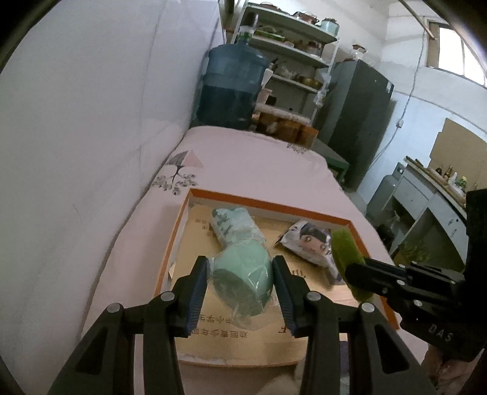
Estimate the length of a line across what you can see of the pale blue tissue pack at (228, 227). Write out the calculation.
Real span ~ 5.9 cm
Endpoints: (212, 229), (257, 225)
Apparent span = sqrt((257 - 212)**2 + (229 - 225)**2) = 45 px
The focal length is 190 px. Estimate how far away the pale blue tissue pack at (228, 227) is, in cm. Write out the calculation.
Depth = focal length * real span / apparent span = 190 * 5.9 / 45 = 24.9 cm
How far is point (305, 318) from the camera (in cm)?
6.8
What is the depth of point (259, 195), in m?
0.369
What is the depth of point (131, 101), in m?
0.192
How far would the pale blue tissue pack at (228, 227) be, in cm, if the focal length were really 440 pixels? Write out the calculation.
Depth = focal length * real span / apparent span = 440 * 5.9 / 45 = 57.7 cm
